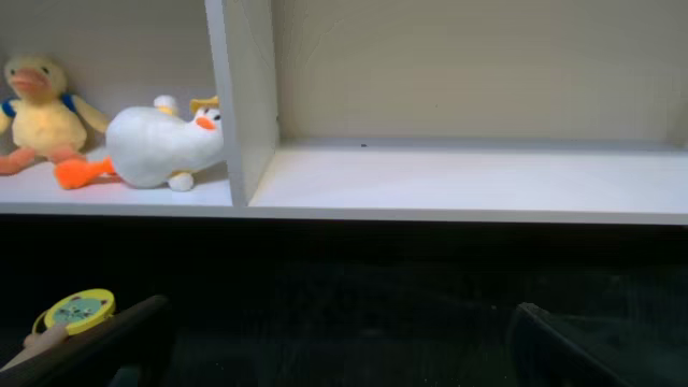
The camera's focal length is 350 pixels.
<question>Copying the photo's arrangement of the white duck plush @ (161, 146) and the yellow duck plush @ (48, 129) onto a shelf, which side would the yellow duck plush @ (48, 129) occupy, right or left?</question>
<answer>Left</answer>
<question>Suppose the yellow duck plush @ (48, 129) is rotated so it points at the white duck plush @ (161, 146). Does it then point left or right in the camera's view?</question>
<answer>Right</answer>
